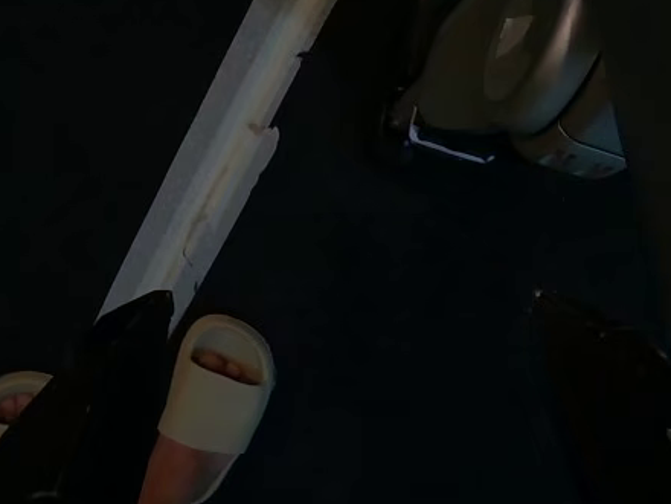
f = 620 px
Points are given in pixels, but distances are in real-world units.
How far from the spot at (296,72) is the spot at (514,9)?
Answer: 34.9 centimetres
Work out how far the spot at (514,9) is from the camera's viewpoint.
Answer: Close to 26.0 centimetres.
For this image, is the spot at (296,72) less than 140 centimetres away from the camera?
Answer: yes
